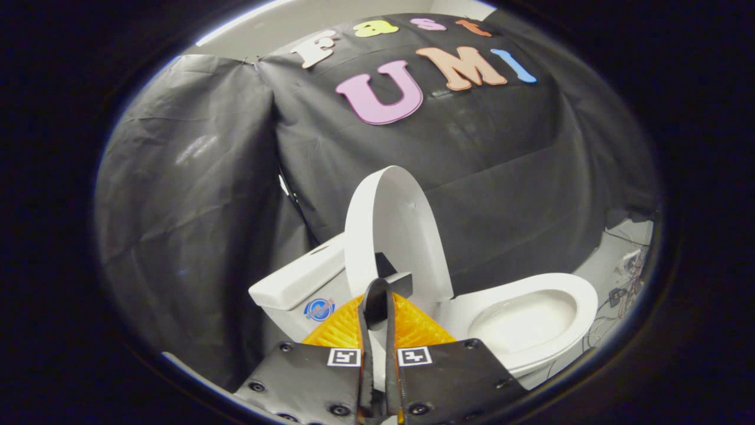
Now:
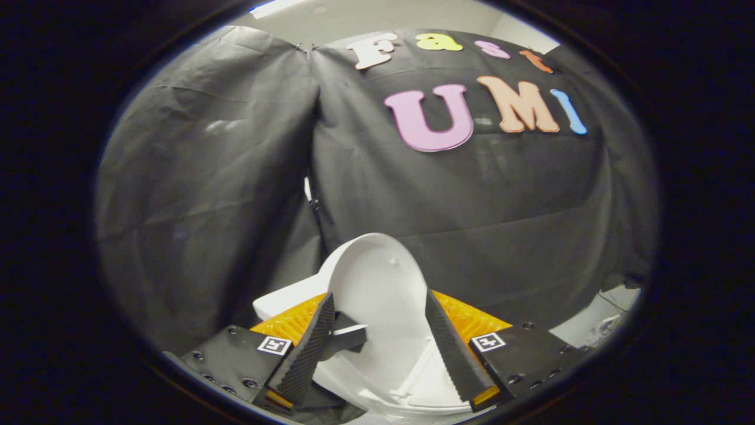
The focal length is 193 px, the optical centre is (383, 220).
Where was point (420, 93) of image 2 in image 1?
[366, 75]
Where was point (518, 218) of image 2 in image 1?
[491, 166]
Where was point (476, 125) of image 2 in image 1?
[425, 91]
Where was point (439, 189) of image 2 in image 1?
[406, 155]
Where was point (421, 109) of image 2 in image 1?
[370, 89]
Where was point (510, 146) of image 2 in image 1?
[463, 103]
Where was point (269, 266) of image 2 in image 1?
[264, 263]
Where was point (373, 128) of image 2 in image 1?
[331, 116]
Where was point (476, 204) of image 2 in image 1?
[445, 161]
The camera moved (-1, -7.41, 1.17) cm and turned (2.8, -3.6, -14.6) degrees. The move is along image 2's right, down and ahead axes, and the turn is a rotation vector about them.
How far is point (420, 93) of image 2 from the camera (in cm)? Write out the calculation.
In image 1: (366, 75)
Lens distortion: too large to triangulate
Estimated depth ~ 56.8 cm
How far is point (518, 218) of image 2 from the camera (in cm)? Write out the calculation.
In image 1: (491, 166)
Lens distortion: too large to triangulate
Estimated depth ~ 56.1 cm
